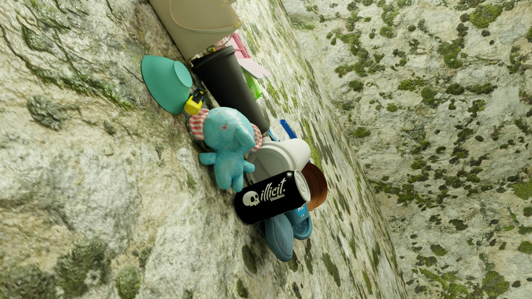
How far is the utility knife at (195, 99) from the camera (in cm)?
78.1
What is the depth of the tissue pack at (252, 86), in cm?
116.2
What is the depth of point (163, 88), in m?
0.69
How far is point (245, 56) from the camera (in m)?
1.03
